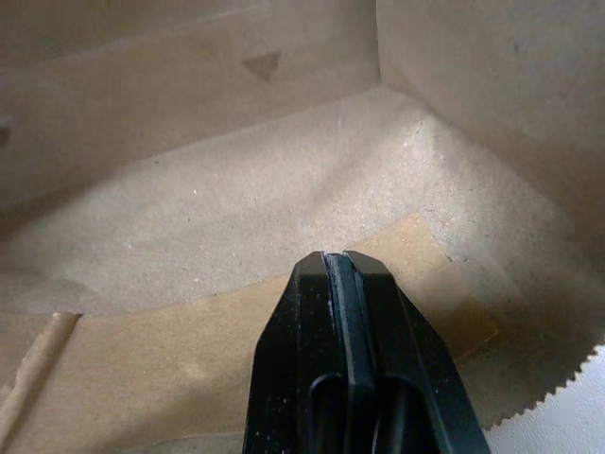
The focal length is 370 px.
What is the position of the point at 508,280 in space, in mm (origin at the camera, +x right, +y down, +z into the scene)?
(47, 12, 83)

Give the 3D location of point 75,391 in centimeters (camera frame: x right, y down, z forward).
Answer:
(-5.3, 3.9, 8.8)

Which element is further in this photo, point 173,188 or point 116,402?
point 173,188

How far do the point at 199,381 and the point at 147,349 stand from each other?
18 mm

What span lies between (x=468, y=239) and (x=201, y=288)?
0.075 m

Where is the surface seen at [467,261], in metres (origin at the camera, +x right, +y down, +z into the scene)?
(0.043, 0.009, 0.094)

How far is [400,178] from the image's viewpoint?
0.116m

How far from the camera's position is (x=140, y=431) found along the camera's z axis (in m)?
0.085

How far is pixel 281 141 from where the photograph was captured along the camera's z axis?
137 millimetres

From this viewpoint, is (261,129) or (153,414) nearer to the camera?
(153,414)

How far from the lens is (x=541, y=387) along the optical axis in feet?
0.269

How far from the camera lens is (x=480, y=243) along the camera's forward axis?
0.092m

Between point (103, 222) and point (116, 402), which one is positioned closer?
point (116, 402)

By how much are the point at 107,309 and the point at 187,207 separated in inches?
1.62

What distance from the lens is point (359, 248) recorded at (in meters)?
0.113

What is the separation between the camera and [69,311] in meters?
0.112

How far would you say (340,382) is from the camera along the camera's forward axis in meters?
0.058

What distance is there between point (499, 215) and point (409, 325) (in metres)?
0.041

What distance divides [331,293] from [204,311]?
46 mm

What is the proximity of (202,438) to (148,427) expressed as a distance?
0.041 feet

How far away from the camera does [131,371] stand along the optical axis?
0.089 metres
